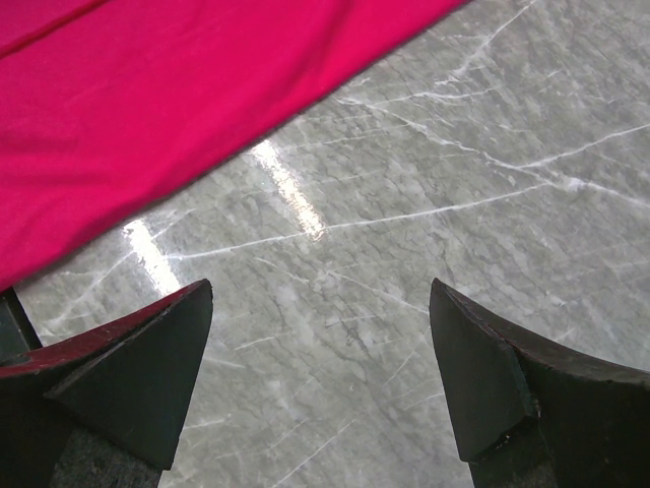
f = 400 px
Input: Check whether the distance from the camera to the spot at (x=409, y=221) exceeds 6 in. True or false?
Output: True
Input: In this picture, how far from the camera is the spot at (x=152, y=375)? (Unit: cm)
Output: Looks like 10.1 cm.
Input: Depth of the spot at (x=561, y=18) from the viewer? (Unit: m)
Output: Estimated at 0.377 m.
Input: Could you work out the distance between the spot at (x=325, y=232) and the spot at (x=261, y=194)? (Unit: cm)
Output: It comes to 6.1 cm.
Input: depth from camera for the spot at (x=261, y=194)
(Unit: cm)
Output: 32.8 cm from the camera.
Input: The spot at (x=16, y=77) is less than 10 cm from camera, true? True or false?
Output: False
